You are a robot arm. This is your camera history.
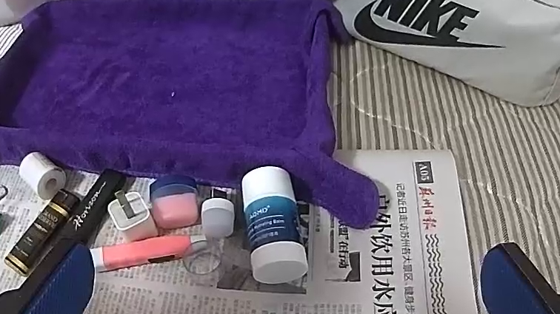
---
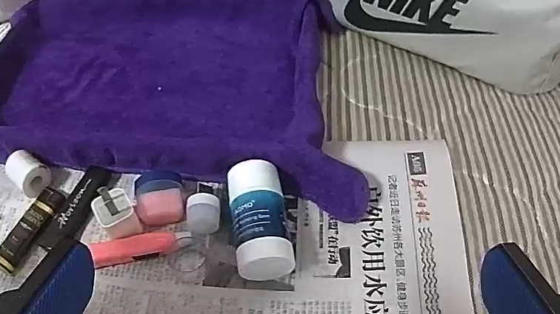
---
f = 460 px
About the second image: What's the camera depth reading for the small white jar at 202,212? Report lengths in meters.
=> 0.297 m
